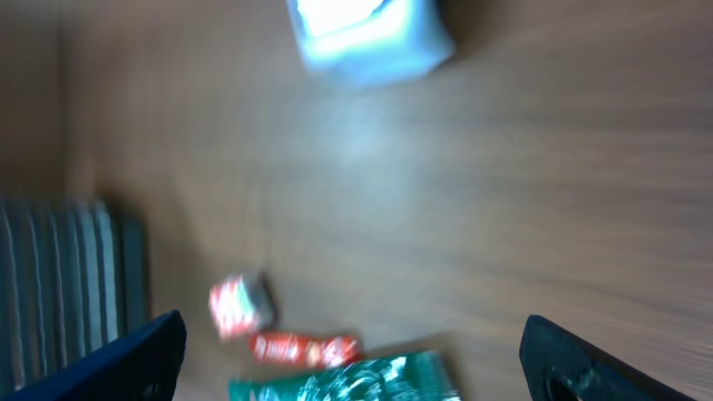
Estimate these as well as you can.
the small red-orange plastic snack packet at pixel (285, 349) grasp width: 3.1 cm.
the small red-orange plastic snack packet at pixel (285, 349) camera range: 39.8 cm.
